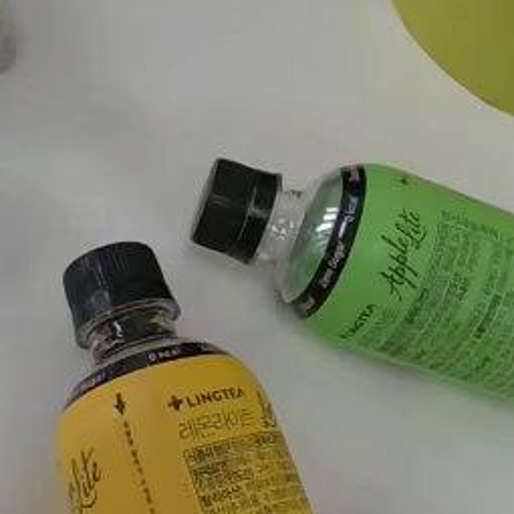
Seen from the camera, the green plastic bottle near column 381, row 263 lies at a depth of 24.6 cm.
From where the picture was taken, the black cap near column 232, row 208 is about 25.7 cm away.
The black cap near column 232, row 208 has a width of 2.2 cm.
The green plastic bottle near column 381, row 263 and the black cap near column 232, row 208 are 5.1 cm apart.
